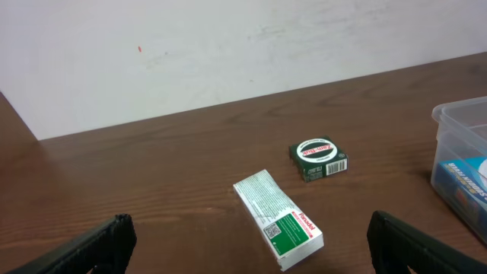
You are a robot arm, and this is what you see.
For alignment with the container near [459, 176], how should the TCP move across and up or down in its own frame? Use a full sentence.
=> The in-plane displacement from the gripper axis to the container near [459, 176] amounts to 218 mm right and 72 mm down.
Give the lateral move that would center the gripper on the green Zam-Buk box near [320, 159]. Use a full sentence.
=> For the fingers to line up with the green Zam-Buk box, the hand should shift 103 mm right.
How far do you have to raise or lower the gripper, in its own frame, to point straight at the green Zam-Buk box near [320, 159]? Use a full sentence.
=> The up/down offset of the green Zam-Buk box near [320, 159] from the tool axis, in the gripper's frame, is 102 mm down.
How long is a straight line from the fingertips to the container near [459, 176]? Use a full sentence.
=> The container near [459, 176] lies roughly 267 mm from the fingertips.
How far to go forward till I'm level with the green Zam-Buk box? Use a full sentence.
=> The fingertips would come level with the green Zam-Buk box after a forward move of 218 mm.
